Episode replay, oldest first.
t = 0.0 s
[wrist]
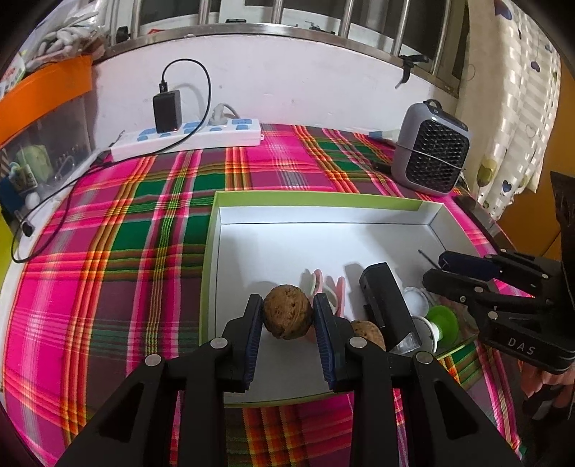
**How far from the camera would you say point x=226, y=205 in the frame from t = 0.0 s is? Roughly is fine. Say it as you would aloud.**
seven inches

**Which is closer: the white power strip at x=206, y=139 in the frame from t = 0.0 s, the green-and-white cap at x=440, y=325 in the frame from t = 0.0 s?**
the green-and-white cap

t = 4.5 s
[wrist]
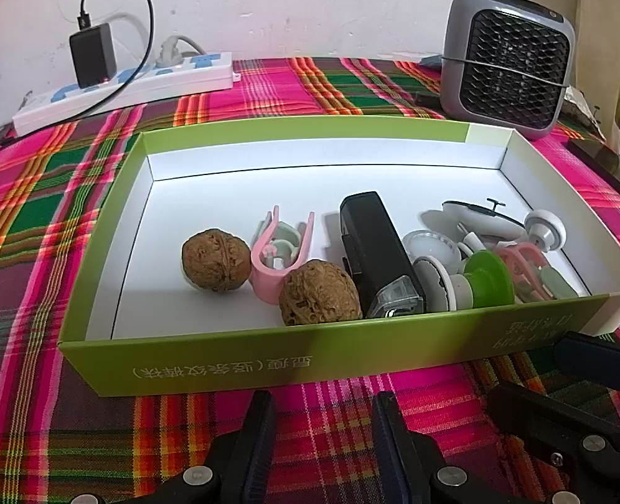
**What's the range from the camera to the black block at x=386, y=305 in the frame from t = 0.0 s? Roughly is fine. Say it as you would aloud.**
five inches

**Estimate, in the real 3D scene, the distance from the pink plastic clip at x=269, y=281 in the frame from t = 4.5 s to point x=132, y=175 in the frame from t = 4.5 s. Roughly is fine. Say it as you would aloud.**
four inches

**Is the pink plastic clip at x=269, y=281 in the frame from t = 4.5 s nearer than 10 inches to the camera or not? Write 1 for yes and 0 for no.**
1

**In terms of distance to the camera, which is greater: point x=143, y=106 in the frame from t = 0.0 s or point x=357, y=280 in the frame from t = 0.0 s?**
point x=143, y=106 in the frame from t = 0.0 s

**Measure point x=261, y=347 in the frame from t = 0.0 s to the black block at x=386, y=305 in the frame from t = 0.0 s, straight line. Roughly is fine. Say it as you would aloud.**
three inches

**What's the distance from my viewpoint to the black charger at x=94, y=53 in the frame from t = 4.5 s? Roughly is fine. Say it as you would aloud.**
thirteen inches

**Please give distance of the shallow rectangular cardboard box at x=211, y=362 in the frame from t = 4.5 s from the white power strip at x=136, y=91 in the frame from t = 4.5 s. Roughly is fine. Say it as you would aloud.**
thirteen inches

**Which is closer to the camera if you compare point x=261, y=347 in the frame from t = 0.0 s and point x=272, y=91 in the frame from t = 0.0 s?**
point x=261, y=347 in the frame from t = 0.0 s

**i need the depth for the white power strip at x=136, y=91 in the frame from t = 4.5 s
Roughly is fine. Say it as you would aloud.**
fourteen inches

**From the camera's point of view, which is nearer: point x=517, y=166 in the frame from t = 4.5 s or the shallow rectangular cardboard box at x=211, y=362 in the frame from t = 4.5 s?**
the shallow rectangular cardboard box at x=211, y=362 in the frame from t = 4.5 s

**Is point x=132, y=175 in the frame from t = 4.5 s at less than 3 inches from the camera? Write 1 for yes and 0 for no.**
0

